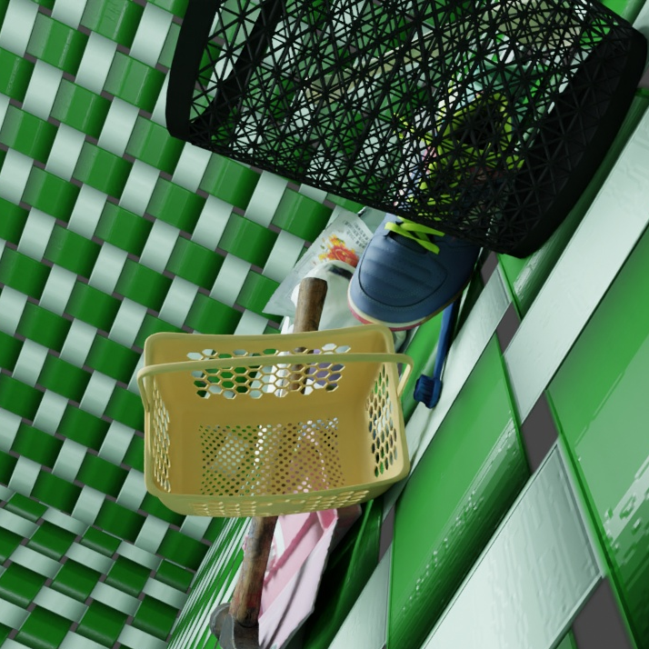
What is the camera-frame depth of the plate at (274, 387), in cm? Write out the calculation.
Edges: (284, 318), (277, 465)
Actual size parallel to the image plane ≈ 21.6 cm
Apparent size = √((284 - 277)² + (465 - 318)²) = 147 px
Focal length ≈ 830 px
Distance from the camera = focal length · actual size / apparent size = 830 · 21.6 / 147 = 122.0 cm
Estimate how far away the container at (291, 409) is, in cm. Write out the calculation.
Edges: (144, 421), (404, 421)
Actual size parallel to the image plane ≈ 18.8 cm
Apparent size = 404 - 144 = 260 px
Distance from the camera = focal length · actual size / apparent size = 830 · 18.8 / 260 = 60.0 cm
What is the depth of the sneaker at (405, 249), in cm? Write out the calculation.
Edges: (500, 92), (361, 322)
Actual size parallel to the image plane ≈ 21.9 cm
Apparent size = √((500 - 361)² + (322 - 92)²) = 269 px
Distance from the camera = focal length · actual size / apparent size = 830 · 21.9 / 269 = 67.6 cm
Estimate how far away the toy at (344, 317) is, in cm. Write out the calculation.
Edges: (332, 259), (396, 352)
Actual size parallel to the image plane ≈ 12.7 cm
Apparent size = √((396 - 332)² + (352 - 259)²) = 113 px
Distance from the camera = focal length · actual size / apparent size = 830 · 12.7 / 113 = 93.3 cm
